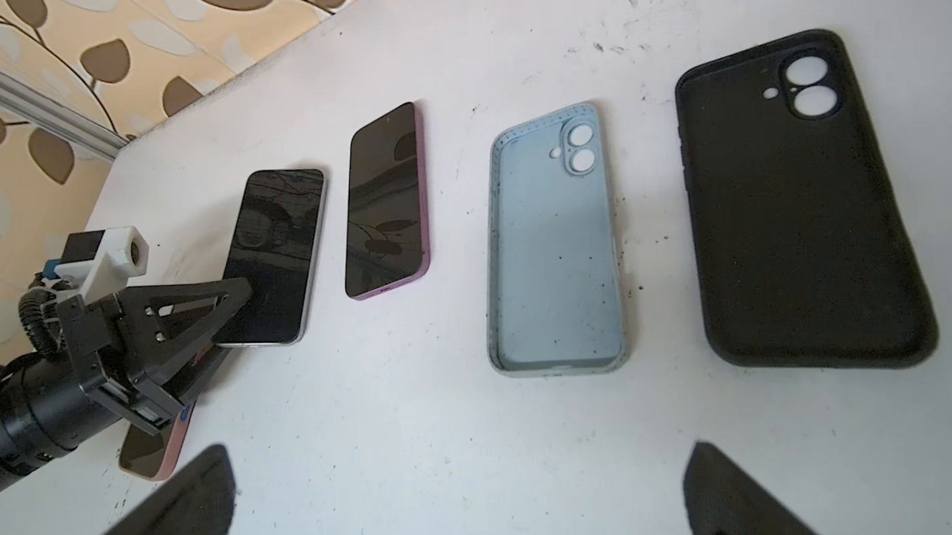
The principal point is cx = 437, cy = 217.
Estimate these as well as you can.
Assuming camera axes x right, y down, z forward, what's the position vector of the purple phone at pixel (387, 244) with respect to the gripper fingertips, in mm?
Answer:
(-51, -31, 229)
